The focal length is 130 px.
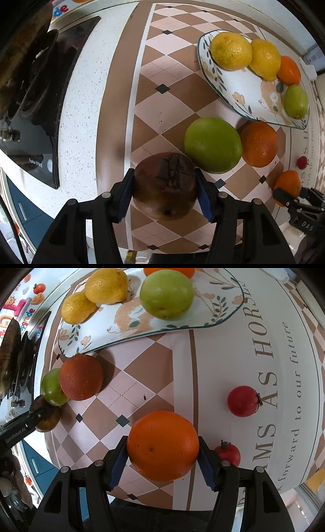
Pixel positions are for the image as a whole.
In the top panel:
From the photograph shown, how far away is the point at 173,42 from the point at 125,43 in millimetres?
80

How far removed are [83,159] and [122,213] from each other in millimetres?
123

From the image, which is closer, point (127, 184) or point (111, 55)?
point (127, 184)

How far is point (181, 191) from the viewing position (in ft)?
0.285

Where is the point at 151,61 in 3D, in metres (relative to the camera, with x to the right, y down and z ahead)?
(-0.017, -0.111, 0.157)

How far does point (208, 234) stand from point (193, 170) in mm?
135

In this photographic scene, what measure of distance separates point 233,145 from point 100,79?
0.645 ft

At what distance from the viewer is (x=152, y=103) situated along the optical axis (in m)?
0.153

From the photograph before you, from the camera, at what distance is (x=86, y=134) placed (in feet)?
0.506

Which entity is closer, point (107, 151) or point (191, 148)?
point (191, 148)

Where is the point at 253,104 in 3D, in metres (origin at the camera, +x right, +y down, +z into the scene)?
(0.130, -0.048, 0.140)

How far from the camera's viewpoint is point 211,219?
0.060 metres

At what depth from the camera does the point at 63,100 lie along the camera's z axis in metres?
0.159

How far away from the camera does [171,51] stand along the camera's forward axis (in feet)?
0.514

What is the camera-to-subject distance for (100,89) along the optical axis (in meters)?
0.157

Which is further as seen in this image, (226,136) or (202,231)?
(202,231)

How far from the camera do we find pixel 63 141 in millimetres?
155
